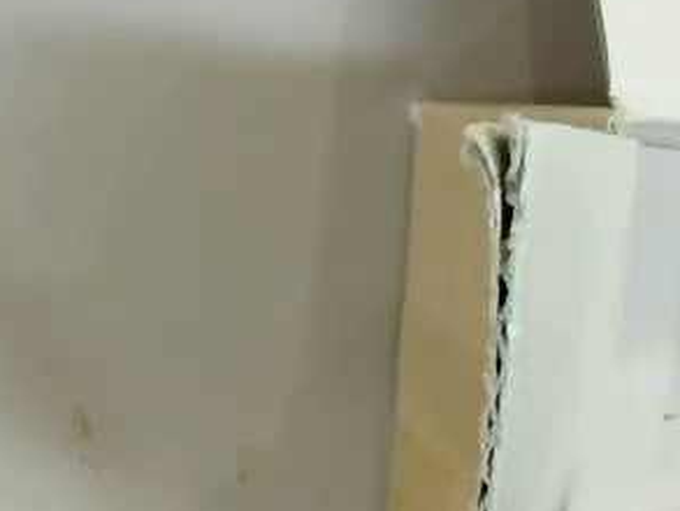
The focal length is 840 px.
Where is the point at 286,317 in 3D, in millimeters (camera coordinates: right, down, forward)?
(-17, 20, 271)

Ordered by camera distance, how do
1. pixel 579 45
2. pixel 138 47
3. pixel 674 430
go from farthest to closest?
1. pixel 674 430
2. pixel 579 45
3. pixel 138 47

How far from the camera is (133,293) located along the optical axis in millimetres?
251

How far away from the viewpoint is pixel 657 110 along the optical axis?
0.628 ft

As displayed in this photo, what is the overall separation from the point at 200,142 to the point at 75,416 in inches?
3.68

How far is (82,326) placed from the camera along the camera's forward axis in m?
0.25

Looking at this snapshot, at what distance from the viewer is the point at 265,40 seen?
0.829ft

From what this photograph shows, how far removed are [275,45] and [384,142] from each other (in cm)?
4.8

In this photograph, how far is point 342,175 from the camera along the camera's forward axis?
270 mm

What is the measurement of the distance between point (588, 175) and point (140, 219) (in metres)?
0.14

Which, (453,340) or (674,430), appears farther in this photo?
(674,430)

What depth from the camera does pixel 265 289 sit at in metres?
0.27

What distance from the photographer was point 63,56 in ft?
0.76

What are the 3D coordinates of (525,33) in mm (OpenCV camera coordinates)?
(66, -78, 286)

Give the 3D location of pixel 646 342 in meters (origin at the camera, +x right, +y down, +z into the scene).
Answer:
(0.126, 0.034, 0.328)

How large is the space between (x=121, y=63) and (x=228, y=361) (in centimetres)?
9.9

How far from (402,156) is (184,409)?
0.357 feet

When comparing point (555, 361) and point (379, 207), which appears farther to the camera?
point (379, 207)

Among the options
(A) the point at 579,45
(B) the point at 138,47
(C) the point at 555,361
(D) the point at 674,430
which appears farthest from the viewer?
(D) the point at 674,430

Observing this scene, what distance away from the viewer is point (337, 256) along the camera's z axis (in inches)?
10.78

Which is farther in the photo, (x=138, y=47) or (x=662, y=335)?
(x=662, y=335)

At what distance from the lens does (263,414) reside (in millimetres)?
274

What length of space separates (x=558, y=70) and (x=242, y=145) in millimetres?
120
